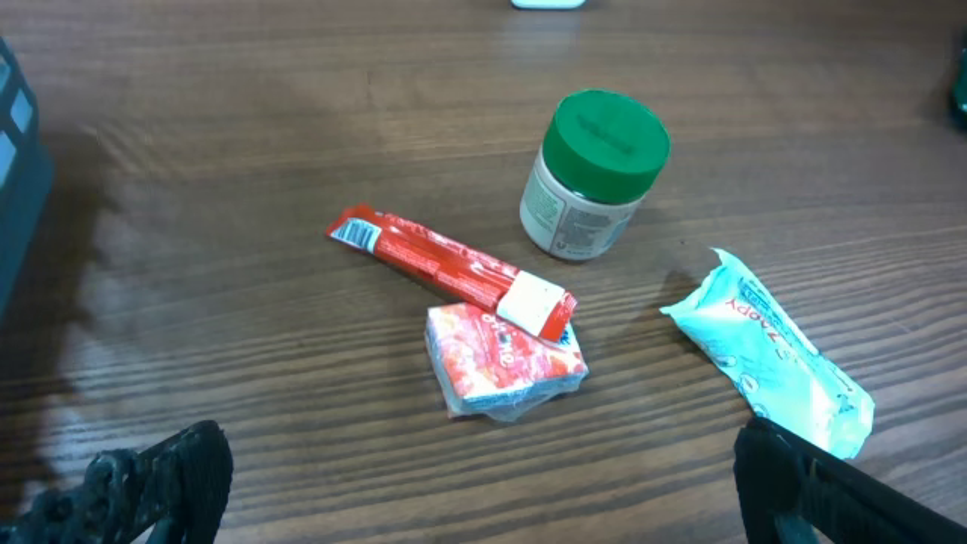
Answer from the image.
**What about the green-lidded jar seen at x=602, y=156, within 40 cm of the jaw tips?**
Yes

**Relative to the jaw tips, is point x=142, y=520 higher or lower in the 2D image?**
Lower

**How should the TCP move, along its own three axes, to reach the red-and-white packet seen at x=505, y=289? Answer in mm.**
Right 11 mm; down 46 mm; forward 152 mm

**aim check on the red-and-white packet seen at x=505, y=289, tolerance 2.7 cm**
No

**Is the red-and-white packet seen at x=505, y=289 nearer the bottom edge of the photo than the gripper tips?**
No

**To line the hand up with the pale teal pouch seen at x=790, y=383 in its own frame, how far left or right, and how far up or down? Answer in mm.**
Right 170 mm; down 102 mm

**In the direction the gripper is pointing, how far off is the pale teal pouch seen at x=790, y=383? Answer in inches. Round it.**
6 in

